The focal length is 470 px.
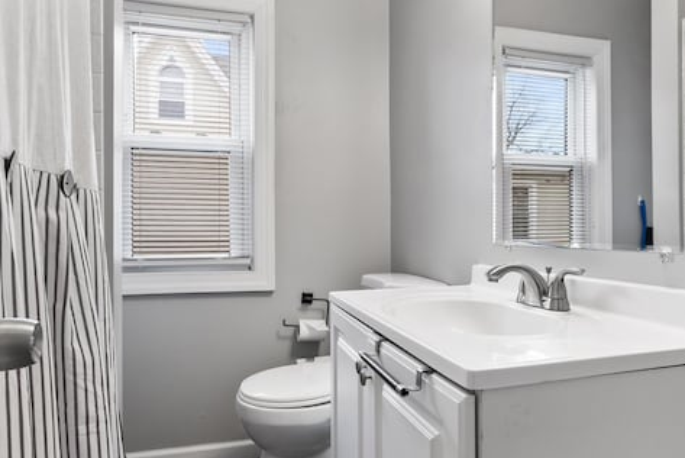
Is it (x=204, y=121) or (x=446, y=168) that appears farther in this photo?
(x=204, y=121)

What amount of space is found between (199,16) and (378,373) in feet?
5.97

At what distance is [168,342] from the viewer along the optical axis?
204 centimetres

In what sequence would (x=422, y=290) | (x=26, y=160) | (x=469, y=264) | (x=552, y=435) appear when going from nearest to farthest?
(x=552, y=435), (x=26, y=160), (x=422, y=290), (x=469, y=264)

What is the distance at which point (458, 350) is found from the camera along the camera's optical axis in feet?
2.42

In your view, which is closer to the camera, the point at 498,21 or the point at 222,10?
the point at 498,21

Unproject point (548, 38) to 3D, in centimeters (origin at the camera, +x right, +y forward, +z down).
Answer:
(56, 127, -52)

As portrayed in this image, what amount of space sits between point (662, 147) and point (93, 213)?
4.11ft

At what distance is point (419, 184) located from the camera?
2009 millimetres

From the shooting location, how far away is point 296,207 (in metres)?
2.17

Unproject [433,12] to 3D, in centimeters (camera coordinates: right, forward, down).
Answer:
(36, 187, -86)

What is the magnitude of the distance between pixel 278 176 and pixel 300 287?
520 mm

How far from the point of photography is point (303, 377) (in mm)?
1748

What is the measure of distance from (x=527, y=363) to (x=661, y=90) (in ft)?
2.18

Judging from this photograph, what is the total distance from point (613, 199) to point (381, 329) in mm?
616

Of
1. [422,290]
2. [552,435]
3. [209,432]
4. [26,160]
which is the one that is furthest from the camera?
[209,432]

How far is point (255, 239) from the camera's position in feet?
7.00

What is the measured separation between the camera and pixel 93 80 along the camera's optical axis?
51.7 inches

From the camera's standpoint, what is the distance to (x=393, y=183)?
2.28 m

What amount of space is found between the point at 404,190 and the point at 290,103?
25.9 inches

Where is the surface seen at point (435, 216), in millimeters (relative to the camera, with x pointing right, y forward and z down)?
(373, 1872, -49)

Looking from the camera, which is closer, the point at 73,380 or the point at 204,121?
the point at 73,380

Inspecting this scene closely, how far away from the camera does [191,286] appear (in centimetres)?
205
